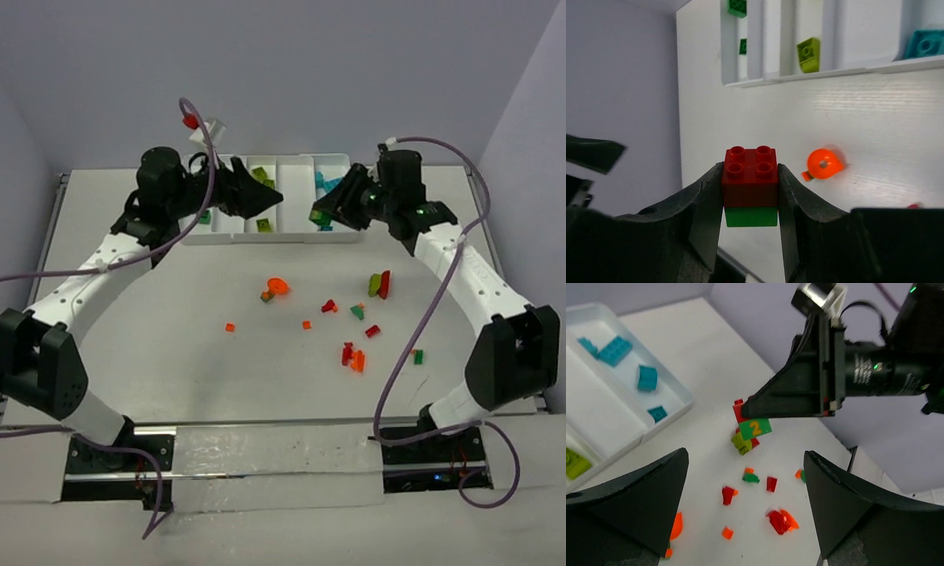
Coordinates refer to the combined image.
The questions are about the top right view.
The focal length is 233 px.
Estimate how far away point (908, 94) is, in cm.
28.4
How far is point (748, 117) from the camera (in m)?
0.512
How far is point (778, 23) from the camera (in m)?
0.423
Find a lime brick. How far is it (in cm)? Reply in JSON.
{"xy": [807, 54], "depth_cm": 35.6}
